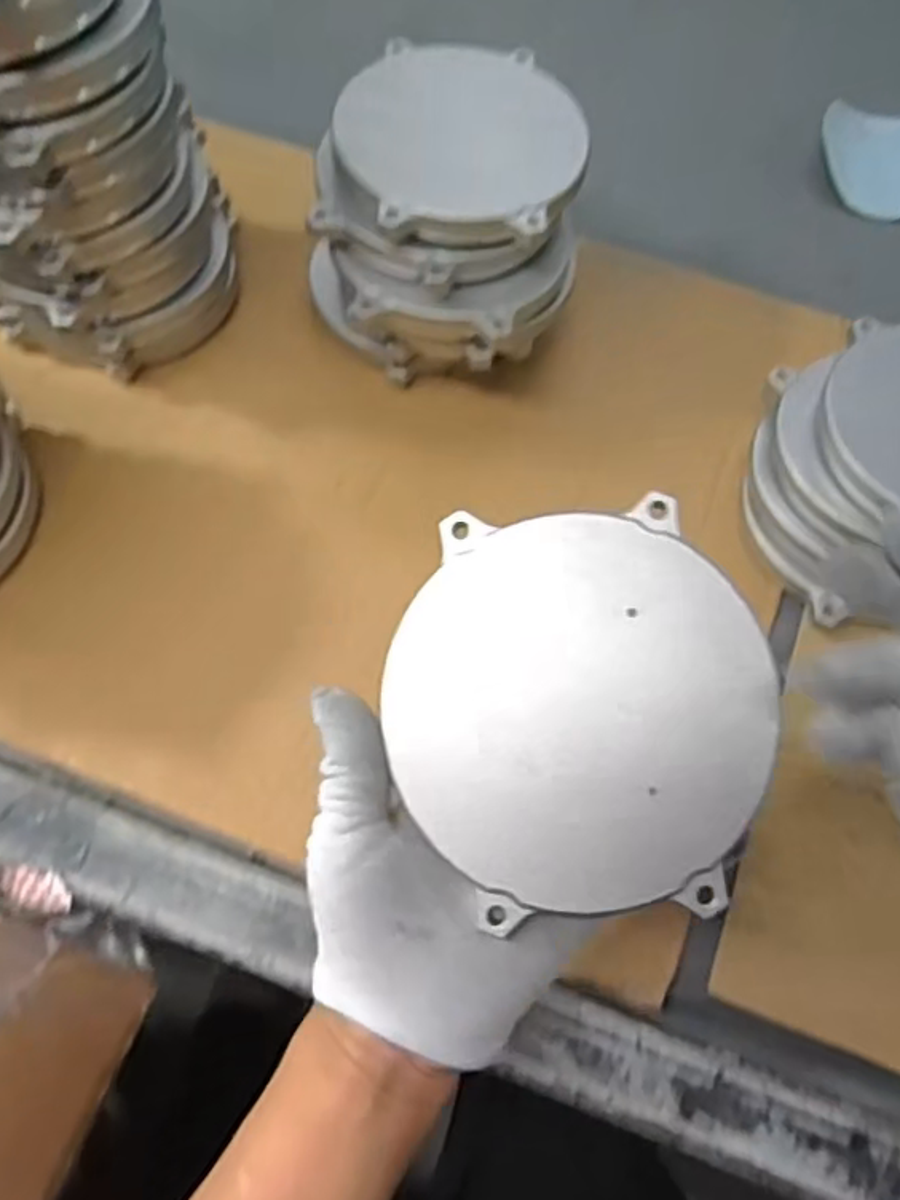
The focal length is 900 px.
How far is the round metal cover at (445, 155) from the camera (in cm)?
47.2
